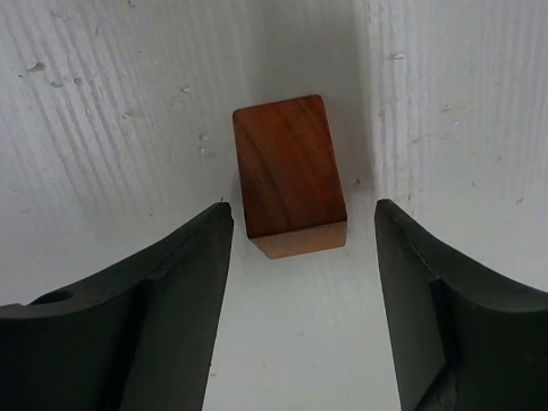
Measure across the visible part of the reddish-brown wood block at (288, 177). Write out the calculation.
Actual span ≈ 2.9 cm
Endpoints: (241, 185), (337, 169)
Span in the image = √((337 − 241)² + (185 − 169)²) = 97 px
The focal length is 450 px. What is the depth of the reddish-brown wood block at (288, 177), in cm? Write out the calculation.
Depth = focal length × actual span / span in the image = 450 × 2.9 / 97 = 13.5 cm
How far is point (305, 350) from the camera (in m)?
0.188
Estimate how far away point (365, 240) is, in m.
0.169
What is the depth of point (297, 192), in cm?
13.3
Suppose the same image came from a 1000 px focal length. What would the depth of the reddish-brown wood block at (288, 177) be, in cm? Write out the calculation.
Depth = focal length × actual span / span in the image = 1000 × 2.9 / 97 = 29.9 cm
